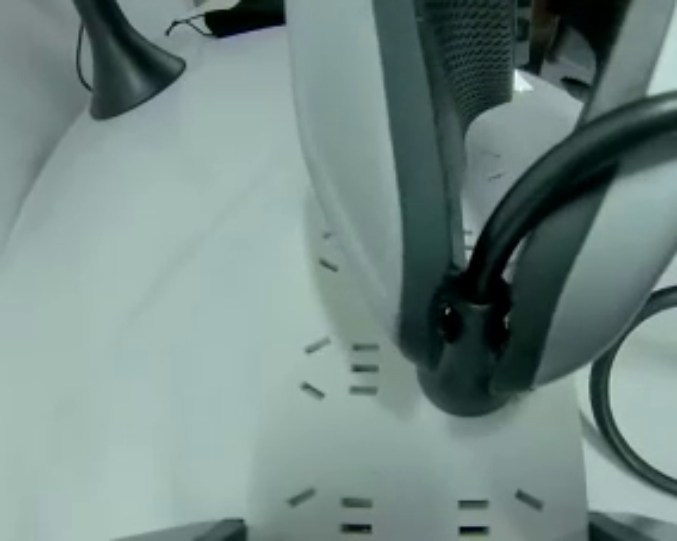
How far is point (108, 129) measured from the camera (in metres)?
0.29

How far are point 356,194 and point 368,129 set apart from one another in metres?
0.01

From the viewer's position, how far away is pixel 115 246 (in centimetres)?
19.6

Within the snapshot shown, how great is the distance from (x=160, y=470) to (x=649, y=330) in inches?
8.10

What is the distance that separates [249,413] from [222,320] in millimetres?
44

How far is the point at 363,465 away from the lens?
0.09m

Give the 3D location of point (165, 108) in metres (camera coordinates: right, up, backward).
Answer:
(-0.141, 0.133, -0.288)

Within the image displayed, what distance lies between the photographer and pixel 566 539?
0.06m

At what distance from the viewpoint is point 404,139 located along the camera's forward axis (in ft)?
0.18

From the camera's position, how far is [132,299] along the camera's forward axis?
0.559 feet

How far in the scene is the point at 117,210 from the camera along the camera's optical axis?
0.22m

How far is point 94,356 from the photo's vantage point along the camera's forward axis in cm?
15.6

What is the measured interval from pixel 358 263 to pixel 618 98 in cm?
4.6

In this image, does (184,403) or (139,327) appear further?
(139,327)

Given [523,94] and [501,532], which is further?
[523,94]

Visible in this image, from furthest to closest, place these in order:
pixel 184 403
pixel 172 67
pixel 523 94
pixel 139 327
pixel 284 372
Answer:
pixel 172 67 > pixel 523 94 > pixel 139 327 > pixel 184 403 > pixel 284 372

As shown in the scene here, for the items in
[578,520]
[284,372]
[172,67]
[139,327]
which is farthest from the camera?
[172,67]

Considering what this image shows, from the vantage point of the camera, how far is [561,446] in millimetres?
78

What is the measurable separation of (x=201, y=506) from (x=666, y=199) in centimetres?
15.0

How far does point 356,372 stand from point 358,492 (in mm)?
34

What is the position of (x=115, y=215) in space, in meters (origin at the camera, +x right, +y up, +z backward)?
(-0.135, 0.037, -0.214)

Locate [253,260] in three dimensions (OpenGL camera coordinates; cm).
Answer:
(-3.9, 0.5, -16.9)

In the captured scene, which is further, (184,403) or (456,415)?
(184,403)
